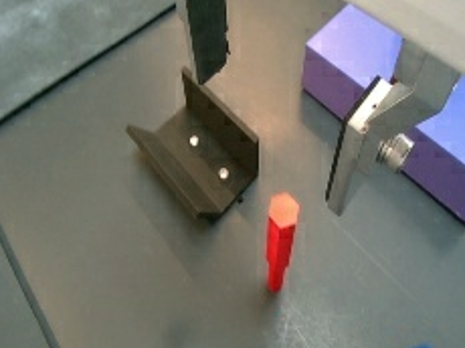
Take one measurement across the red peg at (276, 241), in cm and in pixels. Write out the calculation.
Physical size ≈ 1.8 cm
Opposite edges: (268, 240), (292, 243)
Size in the image = sqrt((292 - 268)^2 + (243 - 240)^2) = 24 px
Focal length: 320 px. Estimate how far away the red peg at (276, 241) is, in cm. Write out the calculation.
Depth = focal length * physical size / size in the image = 320 * 1.8 / 24 = 24.0 cm
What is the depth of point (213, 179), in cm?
35.2
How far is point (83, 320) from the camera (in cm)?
28.9
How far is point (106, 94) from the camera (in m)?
0.42
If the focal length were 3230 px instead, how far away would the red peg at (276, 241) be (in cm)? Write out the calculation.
Depth = focal length * physical size / size in the image = 3230 * 1.8 / 24 = 242.2 cm
